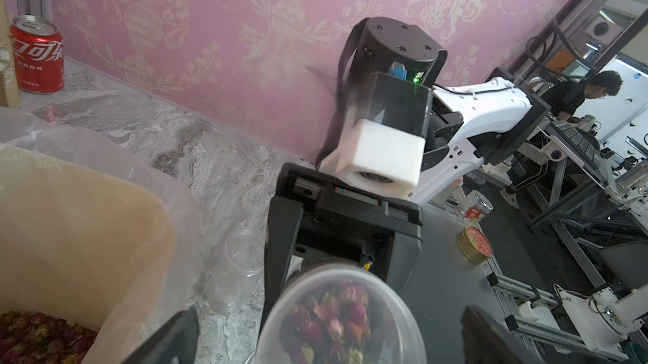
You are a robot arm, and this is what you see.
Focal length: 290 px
(1) Does the end effector need a leftward or rightward shift to align with the beige bin at (32,238)?
Solution: left
(2) What's the approach-axis offset to the beige bin at (32,238) from the fingertips? Say it as you would aloud.
Solution: one hundred nine millimetres
